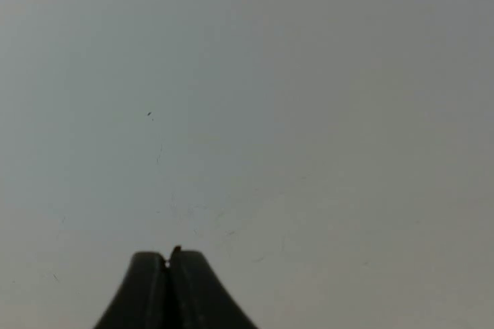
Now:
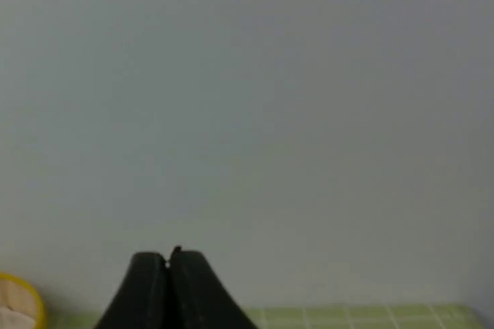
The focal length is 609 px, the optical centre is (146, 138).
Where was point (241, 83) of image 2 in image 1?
[439, 136]
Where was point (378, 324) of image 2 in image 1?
out of view
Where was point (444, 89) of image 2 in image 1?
out of view
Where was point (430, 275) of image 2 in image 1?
out of view
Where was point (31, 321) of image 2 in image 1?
out of view
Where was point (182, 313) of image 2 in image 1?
on the gripper
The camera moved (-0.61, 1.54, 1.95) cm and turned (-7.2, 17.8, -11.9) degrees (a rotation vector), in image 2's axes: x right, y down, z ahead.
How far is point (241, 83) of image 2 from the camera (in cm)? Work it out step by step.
In image 1: (439, 136)
Lens distortion: small
Corrected for the turn = (439, 136) rotated by (7.2, -17.8, 11.9) degrees = (234, 99)
Parallax in y = 99 - 83 = 16 px
Pixels from centre = 99 - 138 = -39 px
Depth = (focal length * move down - pixels from centre * move ahead) / parallax = (609 * 1.54 - (-39) * 1.95) / 16 = (937.86 - (-76.05)) / 16 = 1013.91 / 16 = 63.4 cm
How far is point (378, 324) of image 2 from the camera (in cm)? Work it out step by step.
In image 1: out of view, so can't triangulate
Depth by eye ~ 64.2 cm
